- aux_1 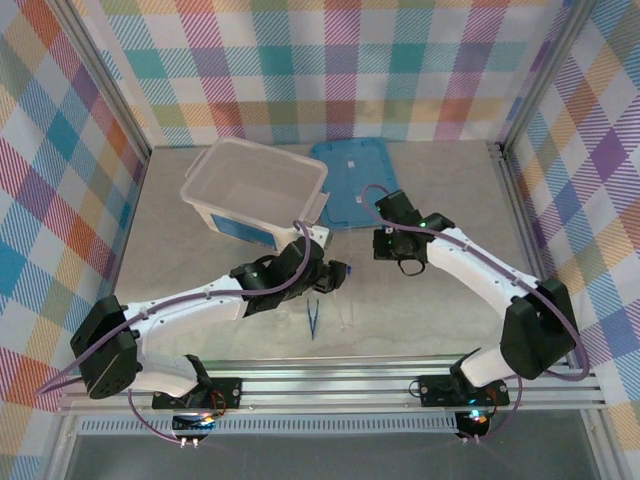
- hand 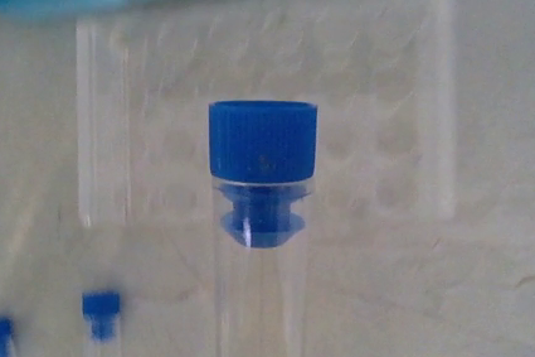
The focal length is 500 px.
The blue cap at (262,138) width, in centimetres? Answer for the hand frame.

1.5 cm

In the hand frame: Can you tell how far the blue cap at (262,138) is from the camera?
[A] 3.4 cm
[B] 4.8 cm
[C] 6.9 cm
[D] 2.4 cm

C

